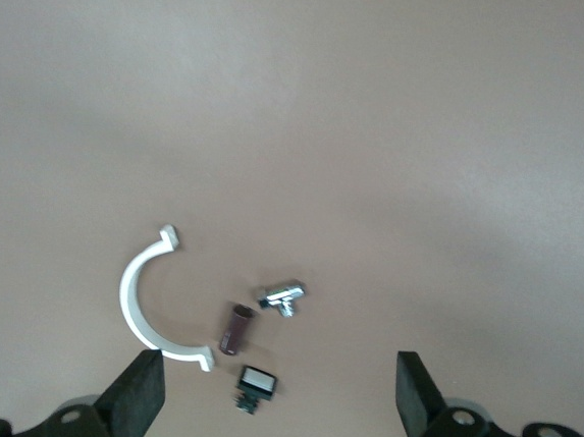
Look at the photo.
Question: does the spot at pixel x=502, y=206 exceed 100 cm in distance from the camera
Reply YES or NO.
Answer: NO.

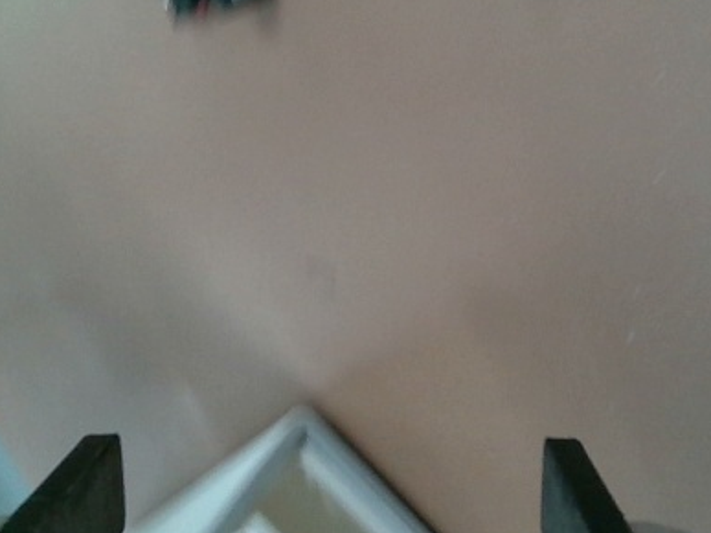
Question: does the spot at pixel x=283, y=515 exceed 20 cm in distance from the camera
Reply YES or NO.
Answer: YES.

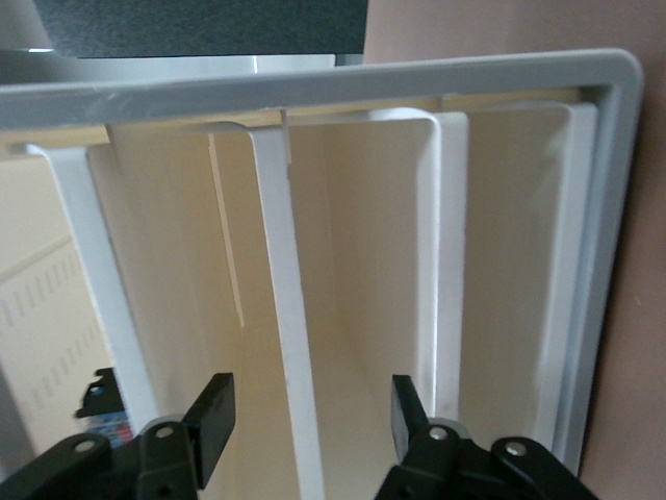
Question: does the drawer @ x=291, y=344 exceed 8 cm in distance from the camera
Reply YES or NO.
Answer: YES.

